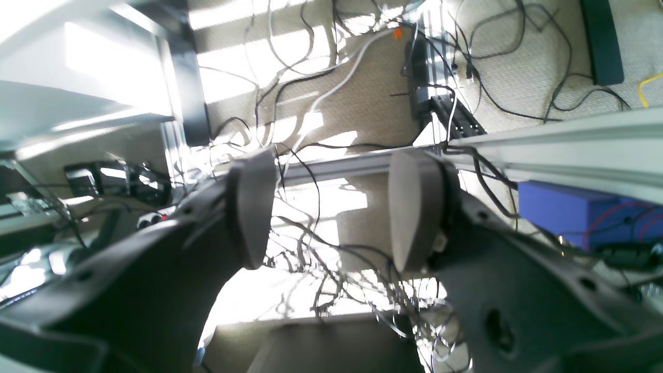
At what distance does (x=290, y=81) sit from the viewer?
1.925ft

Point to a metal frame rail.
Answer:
(570, 140)

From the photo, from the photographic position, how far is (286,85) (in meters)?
0.590
